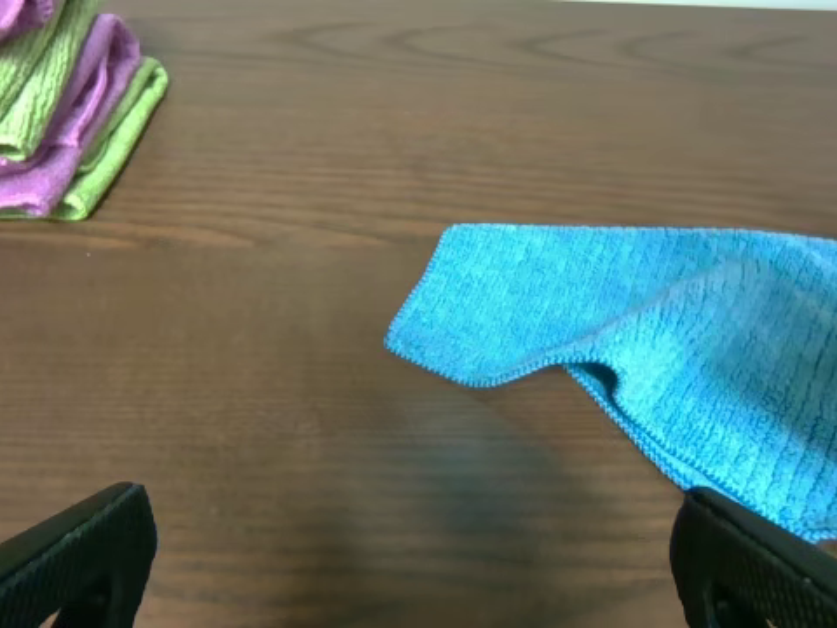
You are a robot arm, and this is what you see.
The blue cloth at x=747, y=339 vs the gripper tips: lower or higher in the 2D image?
The blue cloth at x=747, y=339 is higher in the 2D image.

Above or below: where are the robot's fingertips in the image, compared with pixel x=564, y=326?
The robot's fingertips appear below pixel x=564, y=326 in the image.

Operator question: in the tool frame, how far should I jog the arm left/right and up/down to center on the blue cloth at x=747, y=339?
Move the gripper 6.4 in to the right and 2.2 in down.

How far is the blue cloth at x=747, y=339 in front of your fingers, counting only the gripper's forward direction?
6.5 in along the approach axis.

